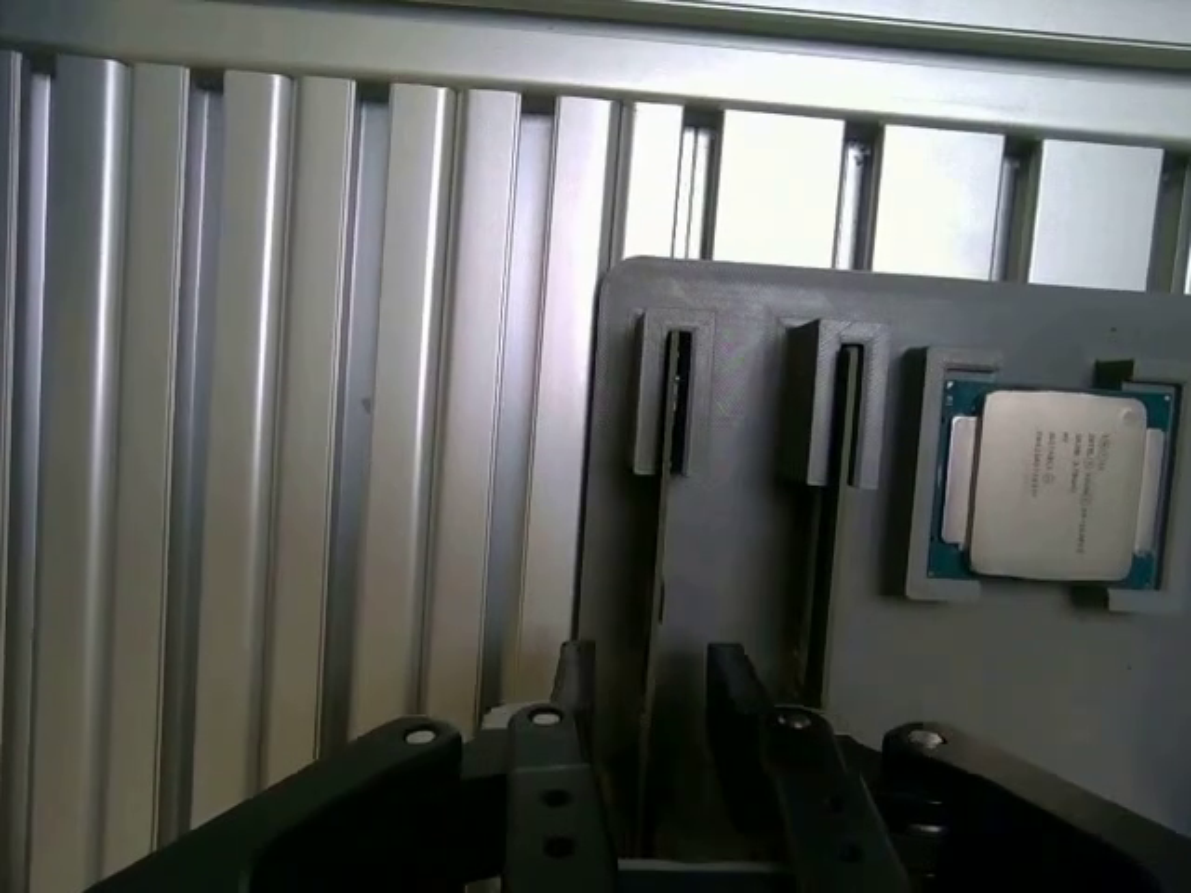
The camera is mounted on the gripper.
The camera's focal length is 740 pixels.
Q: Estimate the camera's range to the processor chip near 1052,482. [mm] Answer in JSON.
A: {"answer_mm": 161}
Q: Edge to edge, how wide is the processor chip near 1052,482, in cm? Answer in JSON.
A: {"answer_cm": 3.8}
